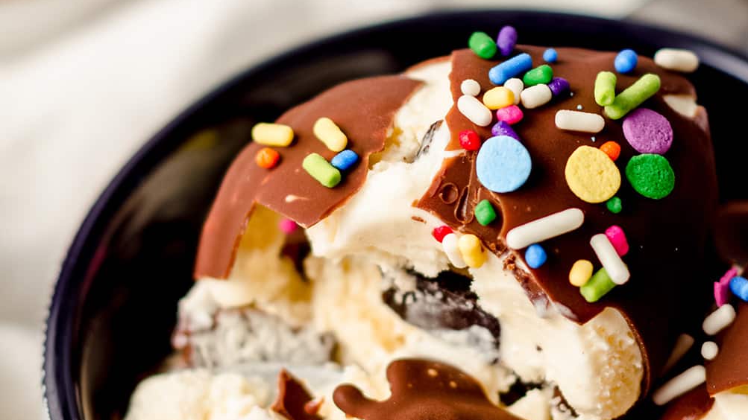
Q: Tell me the distance from the camera to the white sprinkle near (545,228). Answer in centimeters. Digits only.
A: 23.6
Q: How much distance lies between the white sprinkle near (545,228) and the chocolate shell shard near (550,192), point to point? Answer in centimeters. Digits only.
A: 0.6
Q: How far does the surface at (479,83) lie from the point of view of this shot? Answer in centimeters. Digits only.
A: 24.8
Q: i need the depth for the chocolate shell shard near (550,192)
Answer in centimeters. Digits only.
A: 23.9
Q: Estimate the camera's range to the surface at (601,217). Answer in centimeters. Digits only.
A: 24.0
Q: What's the depth to the surface at (349,349)? Answer in centimeters. Digits only.
A: 26.8
